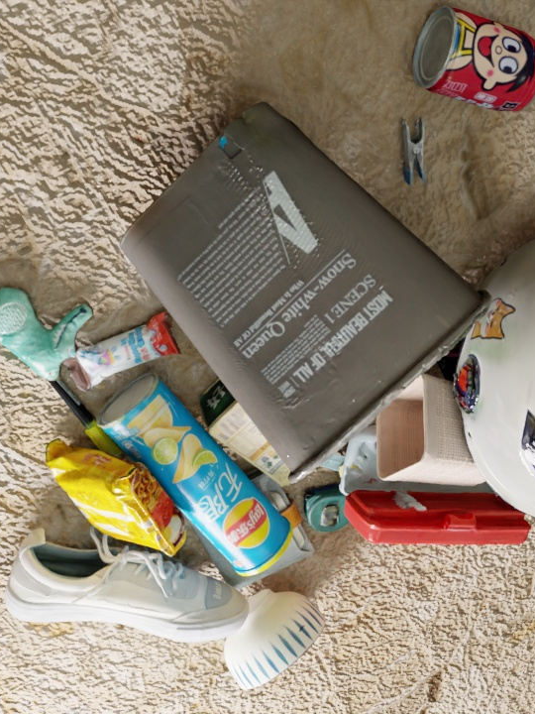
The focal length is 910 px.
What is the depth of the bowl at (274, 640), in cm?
98.6
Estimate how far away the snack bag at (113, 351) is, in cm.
80.9
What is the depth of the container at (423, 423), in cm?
89.1
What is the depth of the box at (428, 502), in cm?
94.2
